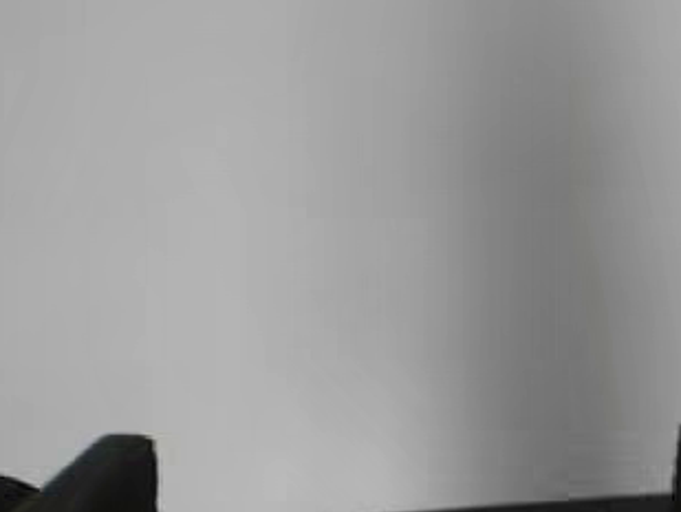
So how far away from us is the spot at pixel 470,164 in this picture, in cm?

~35.4 cm

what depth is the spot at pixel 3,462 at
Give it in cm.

~35.9 cm

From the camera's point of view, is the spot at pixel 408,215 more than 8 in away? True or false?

True

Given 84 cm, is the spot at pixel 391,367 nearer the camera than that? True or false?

True

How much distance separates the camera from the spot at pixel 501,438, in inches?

~13.7 in

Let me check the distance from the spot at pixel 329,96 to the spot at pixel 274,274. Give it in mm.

~62 mm

